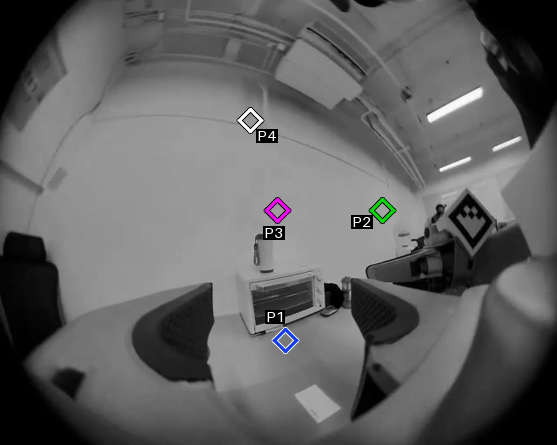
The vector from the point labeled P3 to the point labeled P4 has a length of 88.1 centimeters.
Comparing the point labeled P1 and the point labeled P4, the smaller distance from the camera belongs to the point labeled P1.
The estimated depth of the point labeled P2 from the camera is 187.4 centimeters.
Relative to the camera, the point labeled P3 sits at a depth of 97.1 centimeters.
